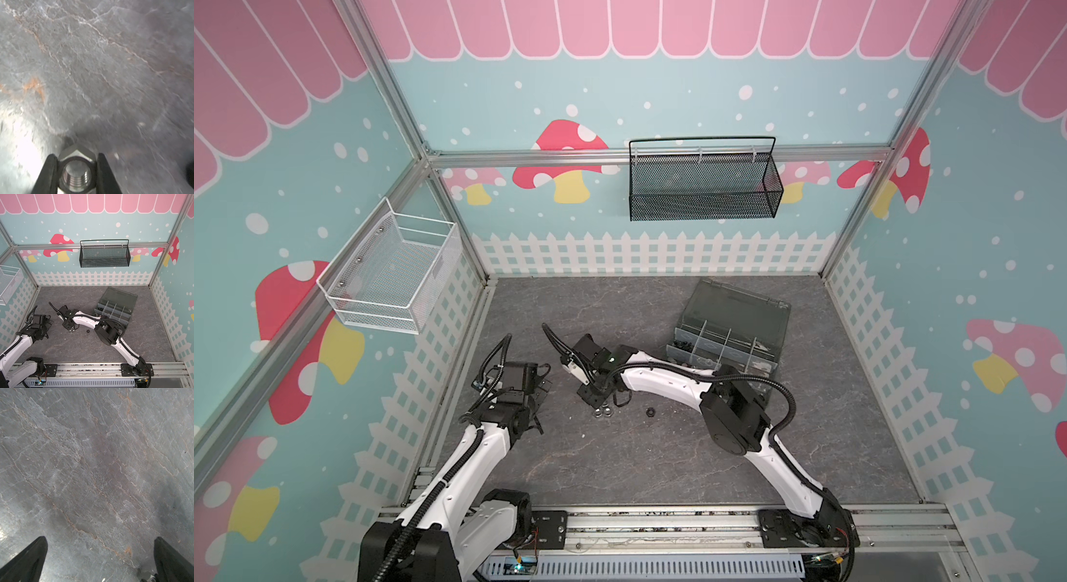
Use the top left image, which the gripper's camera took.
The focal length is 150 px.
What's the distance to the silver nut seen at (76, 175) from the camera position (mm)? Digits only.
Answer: 79
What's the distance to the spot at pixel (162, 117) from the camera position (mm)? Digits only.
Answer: 118
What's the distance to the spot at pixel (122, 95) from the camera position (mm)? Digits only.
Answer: 113
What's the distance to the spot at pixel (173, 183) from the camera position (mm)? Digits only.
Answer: 126
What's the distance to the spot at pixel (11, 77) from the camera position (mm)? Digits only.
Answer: 101
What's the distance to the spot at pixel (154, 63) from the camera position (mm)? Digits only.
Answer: 112
